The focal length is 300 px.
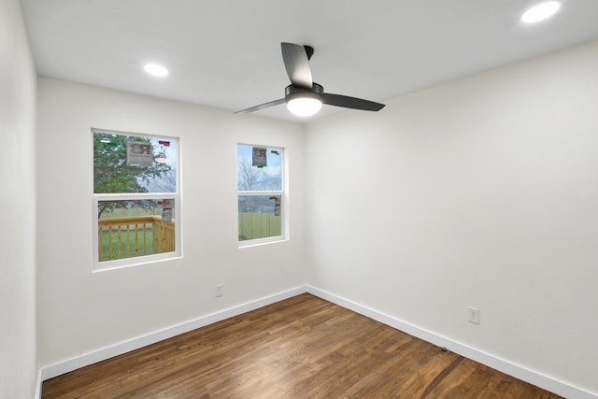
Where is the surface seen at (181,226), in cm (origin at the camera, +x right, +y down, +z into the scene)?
(-122, 28, 310)

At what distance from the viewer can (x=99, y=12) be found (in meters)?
1.55

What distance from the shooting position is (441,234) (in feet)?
9.11

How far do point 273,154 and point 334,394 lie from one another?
281 cm

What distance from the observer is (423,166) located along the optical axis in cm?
290

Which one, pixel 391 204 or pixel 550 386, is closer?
pixel 550 386

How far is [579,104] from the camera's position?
6.64ft

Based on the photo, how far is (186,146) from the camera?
3.11 m

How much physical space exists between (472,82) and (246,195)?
8.61ft

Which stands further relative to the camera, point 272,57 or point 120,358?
point 120,358

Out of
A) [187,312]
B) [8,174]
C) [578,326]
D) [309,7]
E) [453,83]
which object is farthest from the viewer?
[187,312]

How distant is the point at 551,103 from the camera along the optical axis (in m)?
2.13

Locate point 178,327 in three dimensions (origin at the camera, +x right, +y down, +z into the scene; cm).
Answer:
(-123, 131, 306)

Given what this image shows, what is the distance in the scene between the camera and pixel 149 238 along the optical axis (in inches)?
120

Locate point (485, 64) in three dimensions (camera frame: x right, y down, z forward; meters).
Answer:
(1.43, -1.03, 2.29)

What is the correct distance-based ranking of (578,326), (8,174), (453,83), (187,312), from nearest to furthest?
(8,174) → (578,326) → (453,83) → (187,312)

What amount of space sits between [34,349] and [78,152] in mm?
1492

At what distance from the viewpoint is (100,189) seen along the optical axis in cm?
272

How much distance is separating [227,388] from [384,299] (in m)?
1.84

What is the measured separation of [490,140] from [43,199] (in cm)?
362

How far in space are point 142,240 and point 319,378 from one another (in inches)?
82.7

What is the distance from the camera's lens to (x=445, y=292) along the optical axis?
2.77 m

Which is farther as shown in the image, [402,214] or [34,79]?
[402,214]
